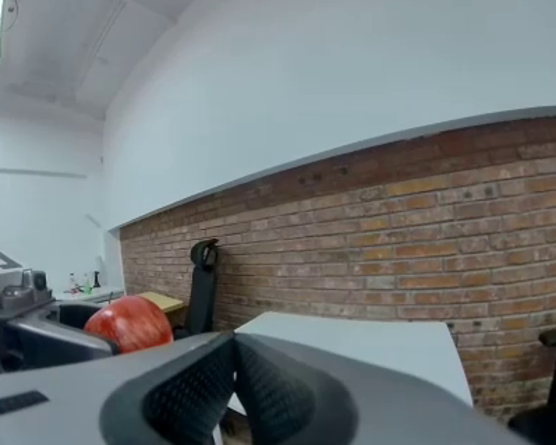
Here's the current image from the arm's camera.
### What's the distance from my viewpoint to the spot at [255, 236] (meters)? No need to be exact. Just the number.
1.1

### is the spot at [262, 299] behind the spot at [113, 286] depth-wise
nope

### At what distance from the camera does the spot at [107, 198] appear (meters)? No need to be exact. Just the number.
1.8

### Depth to the spot at [103, 212], please. [meters] No need to be exact. Just the number.
1.9

### Which sits closer to the camera, the spot at [284, 240] or the spot at [163, 87], in this frame?
spot at [284, 240]

